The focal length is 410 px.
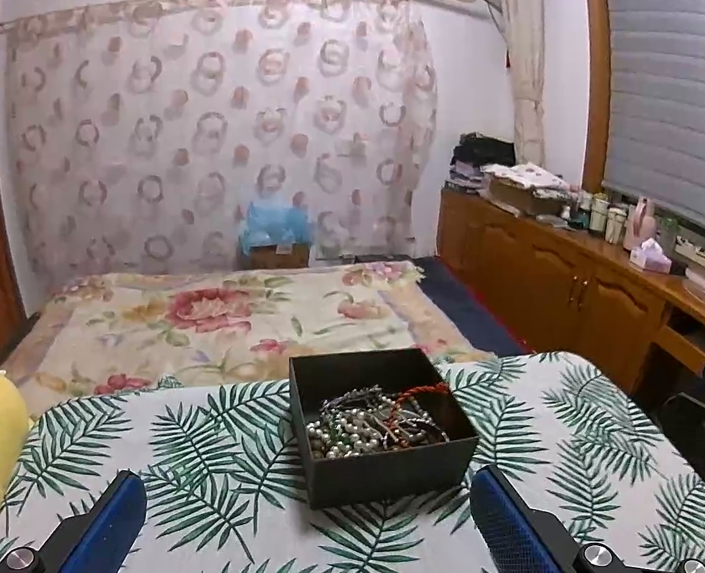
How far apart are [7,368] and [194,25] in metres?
1.773

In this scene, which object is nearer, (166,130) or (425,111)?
(166,130)

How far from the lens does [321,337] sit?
1.067 m

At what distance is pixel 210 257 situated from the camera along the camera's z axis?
6.820 ft

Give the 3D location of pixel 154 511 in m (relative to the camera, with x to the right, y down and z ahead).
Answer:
(-0.146, 0.164, 0.240)

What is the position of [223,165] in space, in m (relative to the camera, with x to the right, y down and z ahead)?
(-0.639, -0.641, 1.947)

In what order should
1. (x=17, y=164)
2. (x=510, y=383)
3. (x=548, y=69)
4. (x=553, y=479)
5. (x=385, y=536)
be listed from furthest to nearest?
1. (x=548, y=69)
2. (x=17, y=164)
3. (x=510, y=383)
4. (x=553, y=479)
5. (x=385, y=536)

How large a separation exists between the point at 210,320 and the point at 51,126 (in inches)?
59.24

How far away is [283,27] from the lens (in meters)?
1.767

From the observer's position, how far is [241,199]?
2045 mm

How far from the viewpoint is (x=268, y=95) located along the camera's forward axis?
188.8cm

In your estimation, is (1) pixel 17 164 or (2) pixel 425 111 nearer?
(1) pixel 17 164

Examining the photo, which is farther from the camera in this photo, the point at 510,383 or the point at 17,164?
the point at 17,164

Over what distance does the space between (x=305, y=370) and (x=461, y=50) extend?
2390mm

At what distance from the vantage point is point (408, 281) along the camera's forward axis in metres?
1.475

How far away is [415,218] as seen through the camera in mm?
2375

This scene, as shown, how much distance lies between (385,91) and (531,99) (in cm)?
80.1

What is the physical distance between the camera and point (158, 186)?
6.088 ft

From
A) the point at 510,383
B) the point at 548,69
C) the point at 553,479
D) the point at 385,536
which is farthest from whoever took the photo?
the point at 548,69

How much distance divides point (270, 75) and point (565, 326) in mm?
1793

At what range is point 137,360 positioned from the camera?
0.881 meters

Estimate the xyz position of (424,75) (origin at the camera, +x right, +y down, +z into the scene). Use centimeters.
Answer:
(42.6, -120.4, 205.6)

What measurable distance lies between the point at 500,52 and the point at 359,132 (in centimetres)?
111.5
